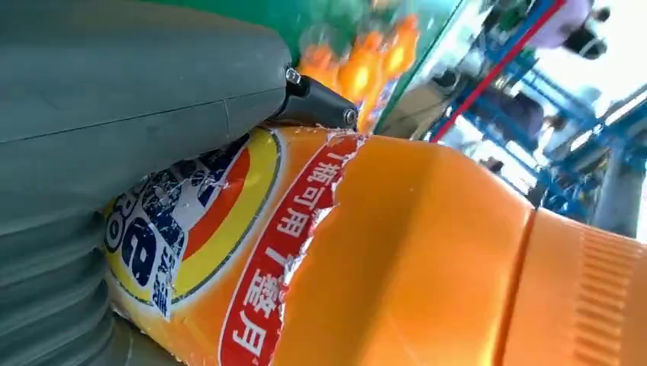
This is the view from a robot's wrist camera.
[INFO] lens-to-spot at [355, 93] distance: 19 in.
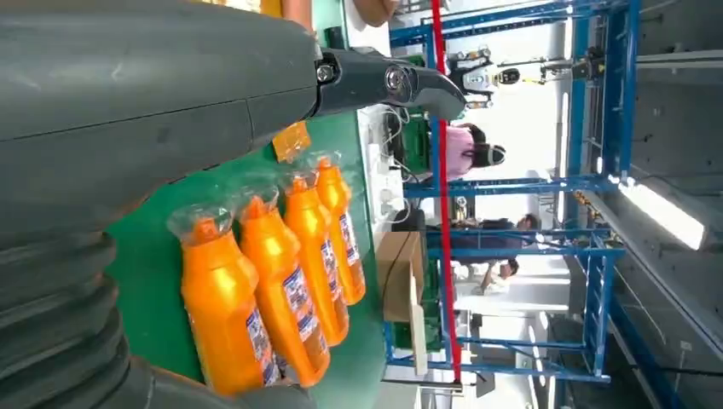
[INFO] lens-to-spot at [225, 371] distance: 13 in.
